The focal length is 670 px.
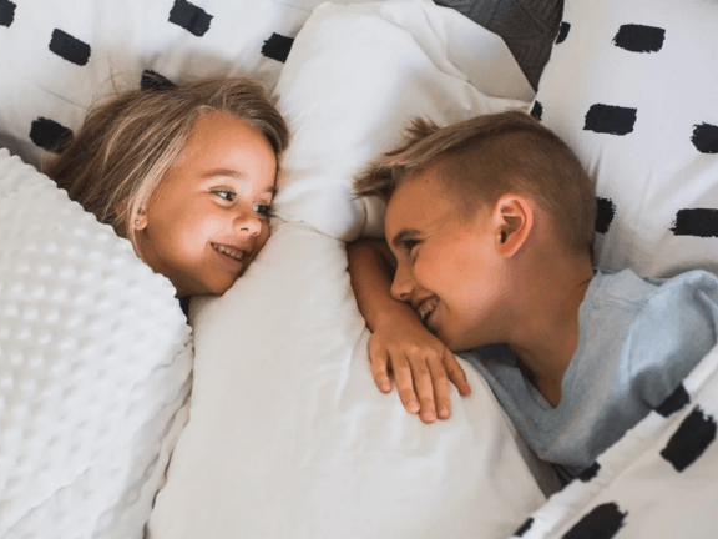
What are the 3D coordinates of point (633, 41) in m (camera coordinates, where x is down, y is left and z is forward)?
(-0.33, -0.39, 0.99)

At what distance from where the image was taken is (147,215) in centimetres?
104

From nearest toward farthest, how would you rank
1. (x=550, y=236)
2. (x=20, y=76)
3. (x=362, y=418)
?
(x=362, y=418) → (x=550, y=236) → (x=20, y=76)

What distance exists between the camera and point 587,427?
83 cm

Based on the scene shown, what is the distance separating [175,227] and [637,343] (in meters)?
0.66

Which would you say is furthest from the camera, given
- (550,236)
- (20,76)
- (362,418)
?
(20,76)

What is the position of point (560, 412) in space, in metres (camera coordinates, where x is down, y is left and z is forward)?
(0.19, -0.26, 0.90)

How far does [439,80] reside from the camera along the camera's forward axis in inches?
43.5

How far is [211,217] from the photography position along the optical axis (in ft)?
3.30

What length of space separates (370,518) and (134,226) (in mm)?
586

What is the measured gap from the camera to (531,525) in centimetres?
69

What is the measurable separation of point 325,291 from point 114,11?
2.09 ft

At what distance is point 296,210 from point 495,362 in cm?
38

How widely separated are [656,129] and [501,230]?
26cm

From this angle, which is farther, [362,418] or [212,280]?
[212,280]

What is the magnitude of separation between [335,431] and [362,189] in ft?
1.34

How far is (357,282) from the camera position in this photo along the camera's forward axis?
38.4 inches

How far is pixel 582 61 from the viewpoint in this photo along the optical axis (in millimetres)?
1017

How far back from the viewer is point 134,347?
827 mm

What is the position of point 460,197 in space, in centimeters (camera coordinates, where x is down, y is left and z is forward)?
(-10, -14, 95)

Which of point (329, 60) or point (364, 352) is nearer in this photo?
point (364, 352)

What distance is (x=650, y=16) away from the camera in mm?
1001

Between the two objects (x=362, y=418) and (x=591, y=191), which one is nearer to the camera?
(x=362, y=418)
